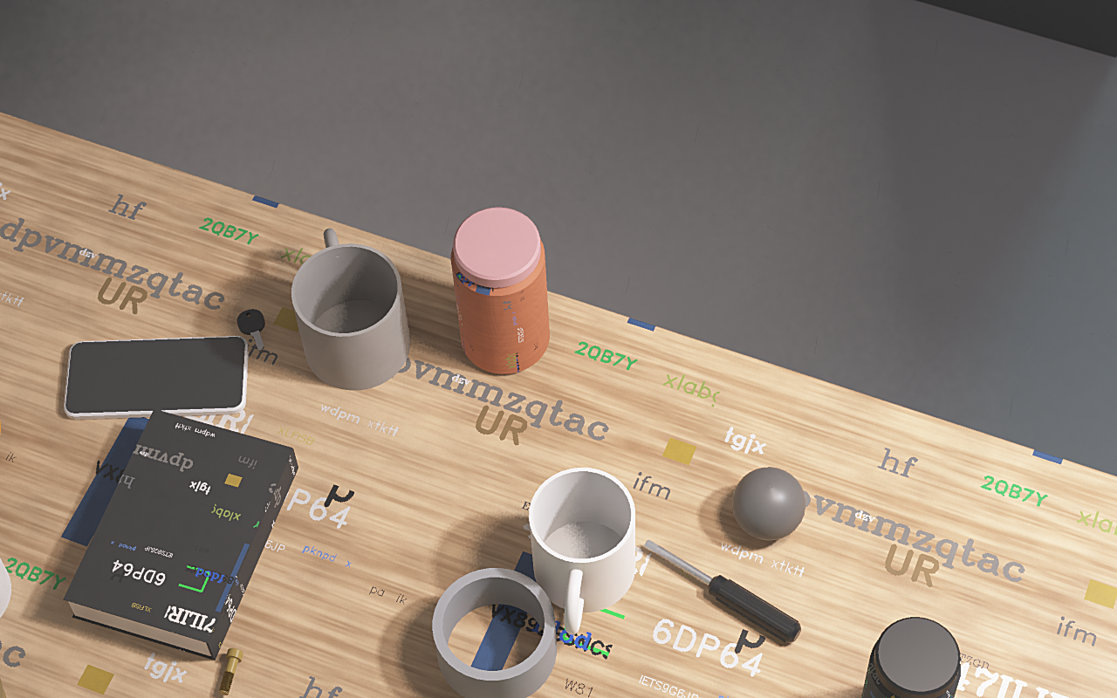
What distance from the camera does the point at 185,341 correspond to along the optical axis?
190.2 centimetres

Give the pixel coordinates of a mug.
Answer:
[348,305]

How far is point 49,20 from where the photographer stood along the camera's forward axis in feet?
10.264

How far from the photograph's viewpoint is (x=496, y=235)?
70.18 inches

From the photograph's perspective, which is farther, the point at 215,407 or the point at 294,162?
the point at 294,162

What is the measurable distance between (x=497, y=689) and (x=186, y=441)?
0.326 metres

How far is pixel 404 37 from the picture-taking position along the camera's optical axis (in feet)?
10.156

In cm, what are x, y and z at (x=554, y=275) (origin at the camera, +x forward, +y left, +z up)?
(289.4, 0.5, 9.2)

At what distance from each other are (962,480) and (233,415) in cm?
58.5

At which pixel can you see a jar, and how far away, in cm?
(501, 290), 177.7 cm

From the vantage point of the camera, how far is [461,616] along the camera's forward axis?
5.814ft

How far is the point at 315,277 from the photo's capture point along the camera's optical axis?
1870 mm

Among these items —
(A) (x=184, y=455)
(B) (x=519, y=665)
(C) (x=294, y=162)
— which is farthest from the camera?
(C) (x=294, y=162)

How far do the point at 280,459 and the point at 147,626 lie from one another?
0.545 feet

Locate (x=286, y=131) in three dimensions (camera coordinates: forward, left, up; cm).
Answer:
(302.1, 35.4, 28.4)

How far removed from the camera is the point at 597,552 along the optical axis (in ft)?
5.894

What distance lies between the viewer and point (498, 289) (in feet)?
5.828

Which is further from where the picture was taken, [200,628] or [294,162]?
[294,162]

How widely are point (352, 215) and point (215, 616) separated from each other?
4.133 feet
